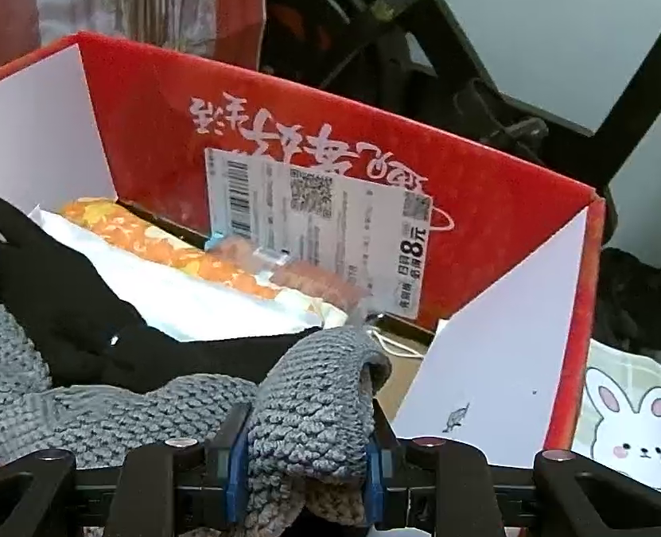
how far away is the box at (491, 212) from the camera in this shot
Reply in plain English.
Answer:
The camera is 27.3cm from the box at (491, 212).
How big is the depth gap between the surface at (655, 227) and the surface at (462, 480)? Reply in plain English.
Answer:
99.8cm farther.
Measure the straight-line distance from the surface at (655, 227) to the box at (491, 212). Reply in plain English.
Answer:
Just about 99.9cm.
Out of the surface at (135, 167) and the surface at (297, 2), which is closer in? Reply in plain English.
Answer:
That's the surface at (135, 167).
